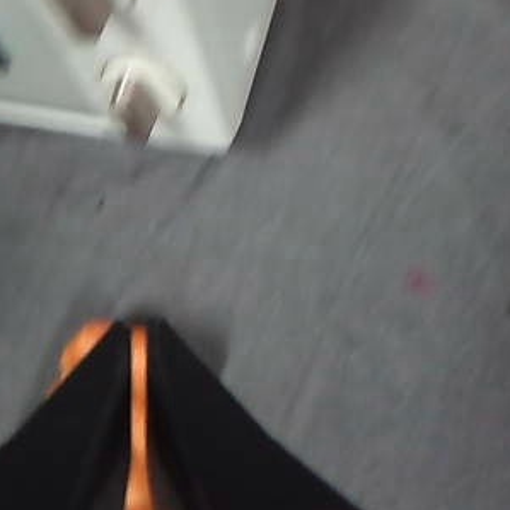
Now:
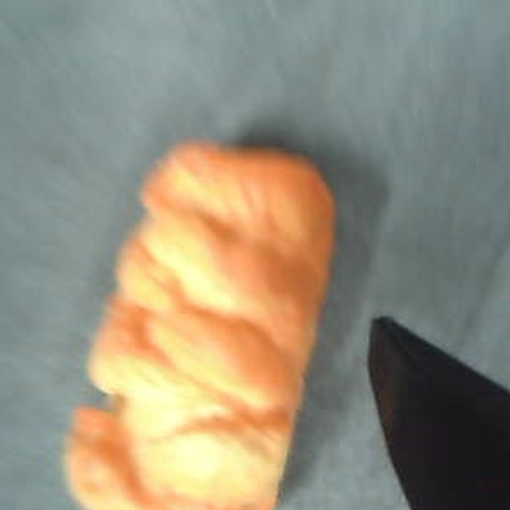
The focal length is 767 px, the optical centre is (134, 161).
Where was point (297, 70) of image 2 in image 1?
[165, 271]
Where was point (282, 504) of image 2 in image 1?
out of view
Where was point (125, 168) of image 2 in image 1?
[45, 338]
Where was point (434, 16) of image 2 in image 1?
[250, 238]
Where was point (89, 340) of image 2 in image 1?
hidden
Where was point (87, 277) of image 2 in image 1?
[15, 419]
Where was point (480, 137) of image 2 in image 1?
[278, 318]
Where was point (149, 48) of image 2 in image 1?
[65, 253]
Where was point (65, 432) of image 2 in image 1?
out of view
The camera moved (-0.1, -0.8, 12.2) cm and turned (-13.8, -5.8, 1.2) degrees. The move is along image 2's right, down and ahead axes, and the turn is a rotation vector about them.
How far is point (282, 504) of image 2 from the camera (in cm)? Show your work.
Match in image 1: out of view, so can't triangulate
Depth by eye ≈ 22.1 cm
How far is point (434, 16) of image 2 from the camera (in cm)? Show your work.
Match in image 1: (250, 238)
Lens distortion: small
Corrected for the turn = (250, 238) rotated by (13.8, 5.8, -1.2) degrees = (332, 48)
Disparity in x = 332 − 434 = -102 px
Pixels from centre = 332 − 134 = 198 px
Depth = (focal length × move right − pixels from centre × move ahead) ÷ disparity = (767 × (-0.1) − 198 × 12.2) ÷ (-102) = (-76.7 − 2415.6) ÷ (-102) = -2492.3 ÷ (-102) = 24.4 cm
